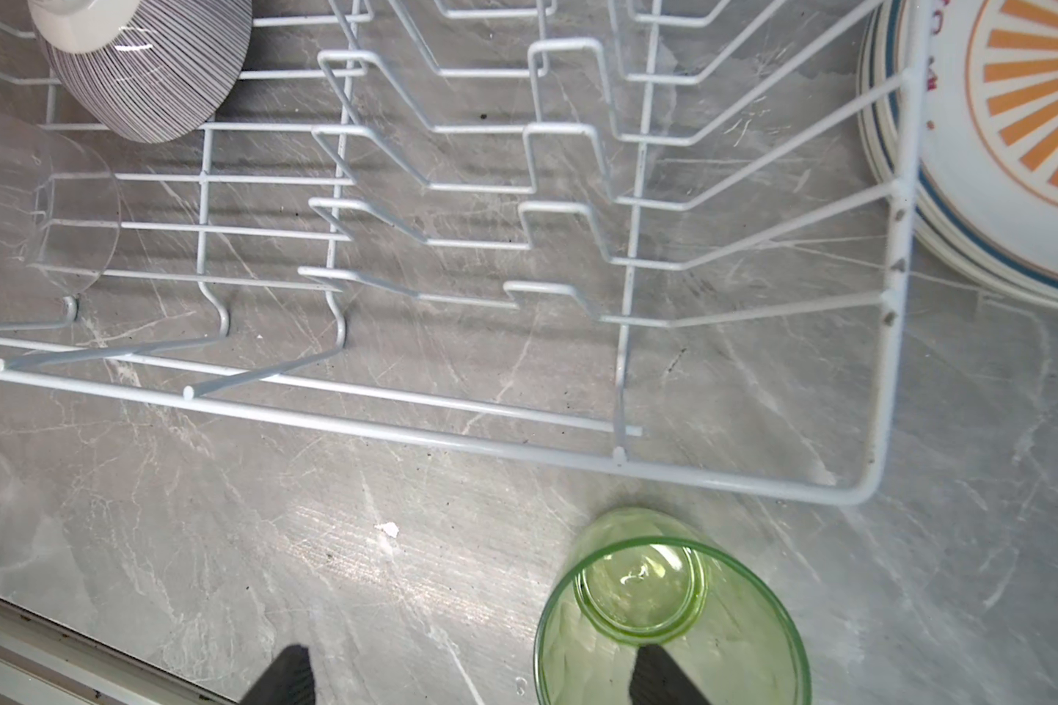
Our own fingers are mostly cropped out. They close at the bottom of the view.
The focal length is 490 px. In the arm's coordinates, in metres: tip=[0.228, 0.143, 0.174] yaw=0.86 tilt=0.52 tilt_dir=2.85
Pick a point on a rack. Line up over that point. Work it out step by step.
Rack: pixel (896, 267)
Spot straight below the gripper: (548, 495)
Gap right in the picture ≈ 0.094 m
Gap up in the picture ≈ 0.077 m
Picture right, in the arm's axes = (cos(yaw), sin(yaw)) = (cos(0.86), sin(0.86)) = (0.652, 0.758)
Picture up, in the arm's axes = (-sin(yaw), cos(yaw)) = (-0.758, 0.652)
Move = gap right × picture right + gap up × picture up = 0.094 × (0.652, 0.758) + 0.077 × (-0.758, 0.652) = (0.003, 0.121) m
Target = tip + move = (0.228, 0.143) + (0.003, 0.121) = (0.231, 0.264) m
Distance to move = √(0.003² + 0.121²) = 0.121 m
Already lined up (within 0.02 m)? 0.121 ≥ 0.02, so no
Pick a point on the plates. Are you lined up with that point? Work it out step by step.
Plates: pixel (1028, 260)
Spot straight below the gripper: (548, 495)
Gap right in the picture ≈ 0.178 m
Gap up in the picture ≈ 0.094 m
Picture right, in the arm's axes = (cos(yaw), sin(yaw)) = (cos(0.86), sin(0.86)) = (0.652, 0.758)
Picture up, in the arm's axes = (-sin(yaw), cos(yaw)) = (-0.758, 0.652)
Move = gap right × picture right + gap up × picture up = 0.178 × (0.652, 0.758) + 0.094 × (-0.758, 0.652) = (0.045, 0.196) m
Target = tip + move = (0.228, 0.143) + (0.045, 0.196) = (0.273, 0.339) m
Distance to move = √(0.045² + 0.196²) = 0.201 m
Lined up (within 0.02 m)? 0.201 ≥ 0.02, so no
